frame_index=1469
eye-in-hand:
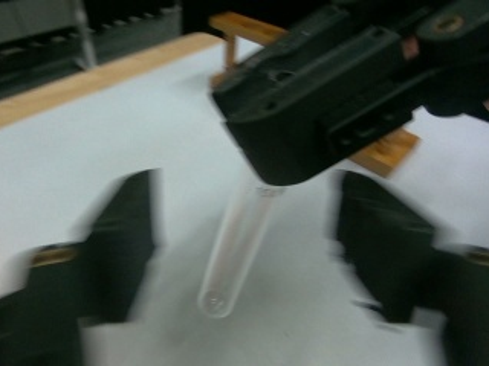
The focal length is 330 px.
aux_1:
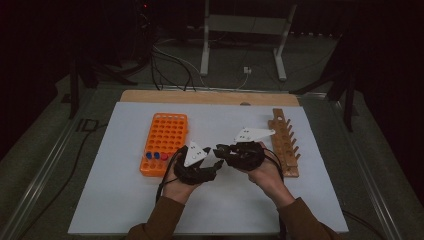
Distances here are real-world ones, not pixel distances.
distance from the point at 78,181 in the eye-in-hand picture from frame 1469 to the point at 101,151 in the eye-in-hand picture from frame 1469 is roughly 4.5 centimetres
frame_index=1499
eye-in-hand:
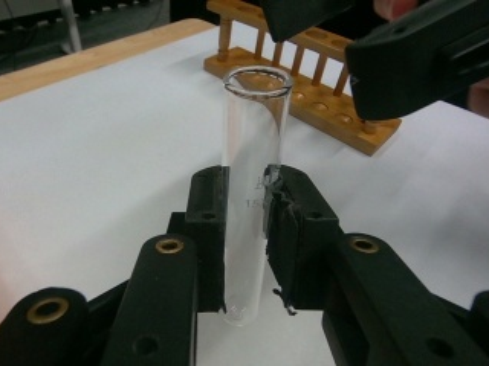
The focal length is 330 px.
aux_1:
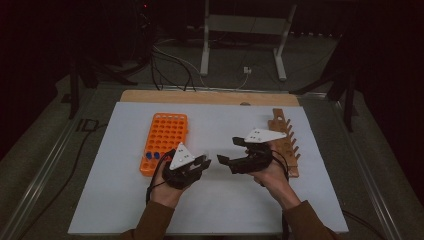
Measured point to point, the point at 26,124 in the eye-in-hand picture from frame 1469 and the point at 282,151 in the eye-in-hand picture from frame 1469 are 36.4 centimetres apart.
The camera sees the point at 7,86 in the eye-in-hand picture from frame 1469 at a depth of 153.9 centimetres.
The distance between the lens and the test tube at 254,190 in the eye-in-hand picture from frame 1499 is 8.7 centimetres.
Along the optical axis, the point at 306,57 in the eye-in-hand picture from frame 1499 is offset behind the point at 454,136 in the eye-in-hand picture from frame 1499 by 9.9 centimetres.
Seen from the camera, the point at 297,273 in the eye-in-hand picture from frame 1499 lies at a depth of 8.0 centimetres.
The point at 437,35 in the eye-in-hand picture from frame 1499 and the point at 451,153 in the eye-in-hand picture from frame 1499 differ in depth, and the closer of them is the point at 437,35 in the eye-in-hand picture from frame 1499.
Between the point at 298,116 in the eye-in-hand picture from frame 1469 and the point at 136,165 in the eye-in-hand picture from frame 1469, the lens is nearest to the point at 298,116 in the eye-in-hand picture from frame 1469.
